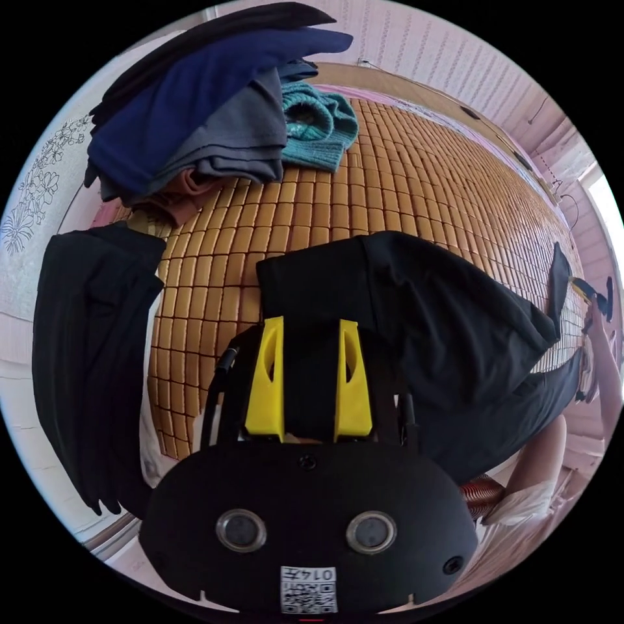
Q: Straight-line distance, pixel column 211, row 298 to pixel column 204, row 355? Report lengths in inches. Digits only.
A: 2.6
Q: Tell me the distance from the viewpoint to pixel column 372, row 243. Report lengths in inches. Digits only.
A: 7.7
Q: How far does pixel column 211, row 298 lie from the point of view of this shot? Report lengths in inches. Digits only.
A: 7.6
